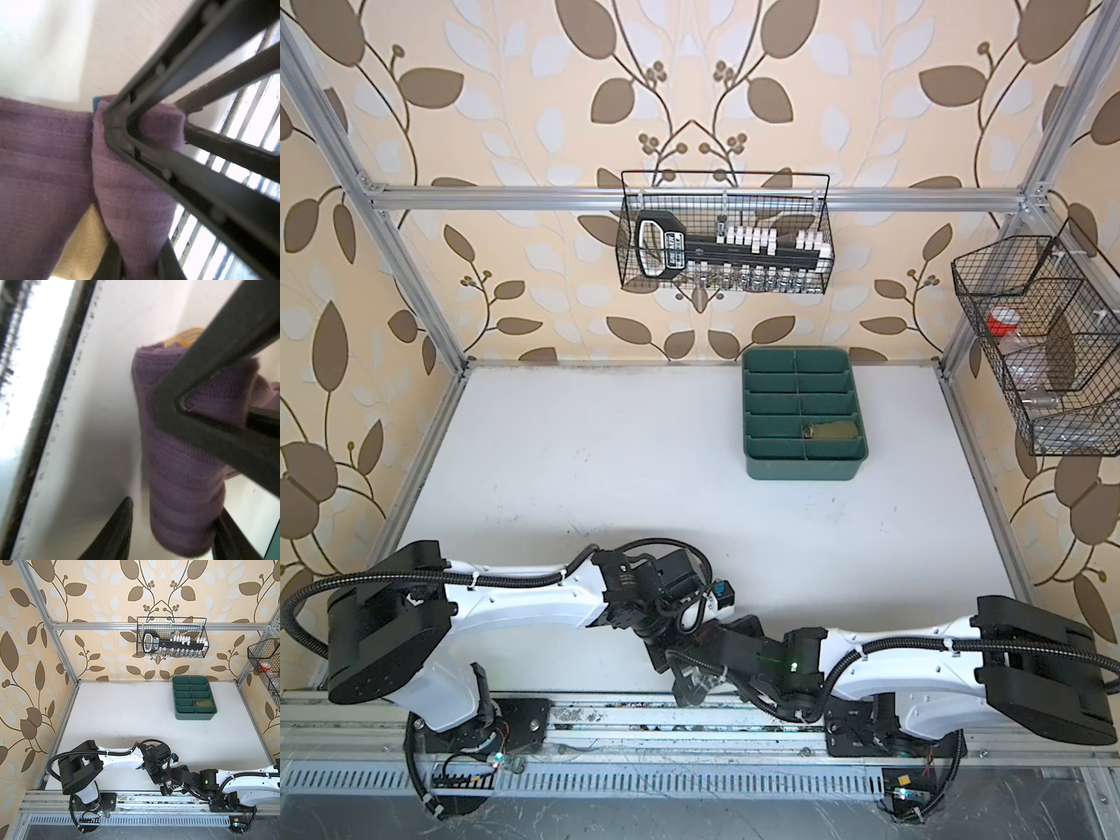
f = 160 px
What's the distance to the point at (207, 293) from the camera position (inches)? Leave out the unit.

3.3

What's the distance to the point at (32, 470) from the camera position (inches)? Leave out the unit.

3.0

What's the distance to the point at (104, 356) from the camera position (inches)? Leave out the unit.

2.9

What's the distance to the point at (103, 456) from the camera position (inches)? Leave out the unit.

3.4

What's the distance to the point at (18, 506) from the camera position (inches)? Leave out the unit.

3.1

